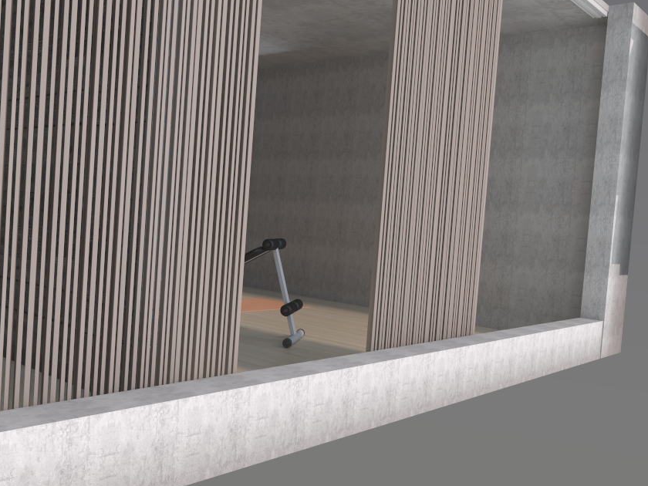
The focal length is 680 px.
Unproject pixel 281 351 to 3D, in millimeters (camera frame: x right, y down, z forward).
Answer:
(-285, 735, 4624)

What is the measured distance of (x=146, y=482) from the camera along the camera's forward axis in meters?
2.22

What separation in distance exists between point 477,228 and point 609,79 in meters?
2.28

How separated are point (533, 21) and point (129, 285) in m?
4.88

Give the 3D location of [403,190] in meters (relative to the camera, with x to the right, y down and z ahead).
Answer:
(0.42, -0.27, 3.61)

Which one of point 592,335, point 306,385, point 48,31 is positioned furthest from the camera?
point 592,335

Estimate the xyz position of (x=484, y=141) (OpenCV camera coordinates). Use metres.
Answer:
(0.99, -0.62, 4.24)

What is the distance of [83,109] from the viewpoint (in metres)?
2.18

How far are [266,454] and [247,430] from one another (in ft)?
0.54

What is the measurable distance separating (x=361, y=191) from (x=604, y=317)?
9.78ft

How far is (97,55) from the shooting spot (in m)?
2.20

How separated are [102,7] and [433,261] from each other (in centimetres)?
232

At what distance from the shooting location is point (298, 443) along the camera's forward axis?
2.79 m

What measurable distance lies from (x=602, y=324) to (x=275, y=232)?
162 inches

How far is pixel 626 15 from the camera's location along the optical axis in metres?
5.54

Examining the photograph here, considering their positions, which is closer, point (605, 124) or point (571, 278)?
point (605, 124)

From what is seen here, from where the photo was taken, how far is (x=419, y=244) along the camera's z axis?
149 inches

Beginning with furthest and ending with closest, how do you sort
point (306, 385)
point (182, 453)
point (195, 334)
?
point (306, 385) → point (195, 334) → point (182, 453)

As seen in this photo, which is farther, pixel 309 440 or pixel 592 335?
pixel 592 335

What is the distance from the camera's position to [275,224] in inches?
332

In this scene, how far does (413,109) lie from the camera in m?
3.62
